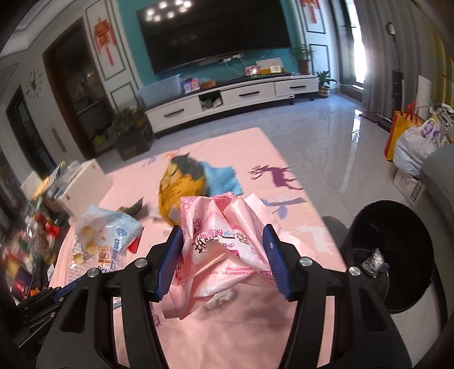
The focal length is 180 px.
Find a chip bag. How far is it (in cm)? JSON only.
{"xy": [183, 178], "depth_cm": 25.2}
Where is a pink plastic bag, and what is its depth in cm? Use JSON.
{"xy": [223, 253], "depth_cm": 10.7}
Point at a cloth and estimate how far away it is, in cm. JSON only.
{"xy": [245, 333], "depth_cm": 16.8}
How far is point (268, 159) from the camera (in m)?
0.433
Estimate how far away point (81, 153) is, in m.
2.124
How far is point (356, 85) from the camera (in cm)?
181.8
